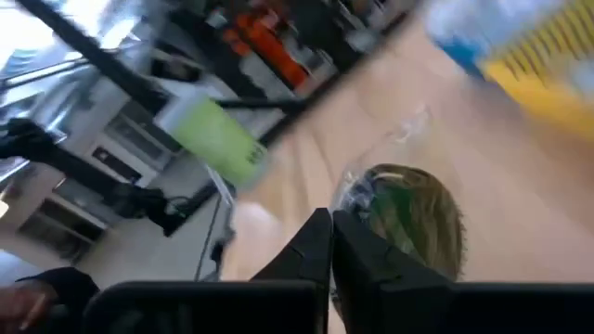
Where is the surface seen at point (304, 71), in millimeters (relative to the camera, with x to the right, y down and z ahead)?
(54, -809, 2520)

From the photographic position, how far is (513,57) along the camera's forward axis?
0.801ft

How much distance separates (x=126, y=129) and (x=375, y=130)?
487.5 cm

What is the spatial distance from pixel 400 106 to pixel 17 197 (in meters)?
4.726

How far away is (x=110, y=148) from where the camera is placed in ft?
14.288

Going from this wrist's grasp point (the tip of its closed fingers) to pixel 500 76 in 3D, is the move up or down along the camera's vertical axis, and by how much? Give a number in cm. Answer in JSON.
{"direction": "up", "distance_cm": 8.8}

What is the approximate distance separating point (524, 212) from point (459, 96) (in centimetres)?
16.9

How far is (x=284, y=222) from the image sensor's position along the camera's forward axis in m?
0.424

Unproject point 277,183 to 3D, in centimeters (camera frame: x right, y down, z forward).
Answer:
(-3.8, 2.6, 53.1)

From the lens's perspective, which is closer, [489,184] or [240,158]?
[489,184]

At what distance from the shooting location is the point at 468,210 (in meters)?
0.231

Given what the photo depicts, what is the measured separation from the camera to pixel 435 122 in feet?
1.069

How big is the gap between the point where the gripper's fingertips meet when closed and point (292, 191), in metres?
0.359

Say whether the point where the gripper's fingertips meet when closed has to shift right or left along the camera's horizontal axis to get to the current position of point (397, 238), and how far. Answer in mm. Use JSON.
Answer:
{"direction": "right", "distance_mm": 29}

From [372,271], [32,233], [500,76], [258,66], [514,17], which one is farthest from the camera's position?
[32,233]

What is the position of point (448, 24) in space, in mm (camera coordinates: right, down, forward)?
(153, -147, 304)

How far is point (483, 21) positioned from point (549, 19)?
56 mm

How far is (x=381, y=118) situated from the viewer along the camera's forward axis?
0.413 metres

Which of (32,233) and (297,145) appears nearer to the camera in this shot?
(297,145)

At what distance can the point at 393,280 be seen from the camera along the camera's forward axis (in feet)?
0.190

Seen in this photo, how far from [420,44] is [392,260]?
49.1cm

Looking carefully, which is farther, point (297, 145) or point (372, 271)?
point (297, 145)

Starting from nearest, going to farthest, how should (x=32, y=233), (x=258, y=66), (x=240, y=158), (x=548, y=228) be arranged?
(x=548, y=228) → (x=240, y=158) → (x=258, y=66) → (x=32, y=233)

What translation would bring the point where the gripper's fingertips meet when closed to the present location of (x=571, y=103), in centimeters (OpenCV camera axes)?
(15.1, -5.7, 6.7)

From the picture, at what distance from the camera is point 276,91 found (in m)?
2.711

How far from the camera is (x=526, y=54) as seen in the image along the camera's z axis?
0.798ft

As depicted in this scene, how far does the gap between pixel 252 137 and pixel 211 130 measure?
0.097m
